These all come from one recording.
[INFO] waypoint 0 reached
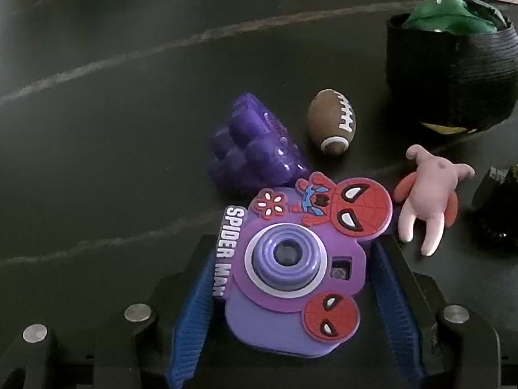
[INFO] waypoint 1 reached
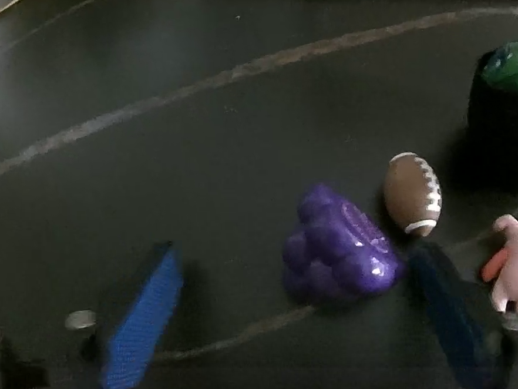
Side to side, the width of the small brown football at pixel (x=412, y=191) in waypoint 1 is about 2 centimeters.
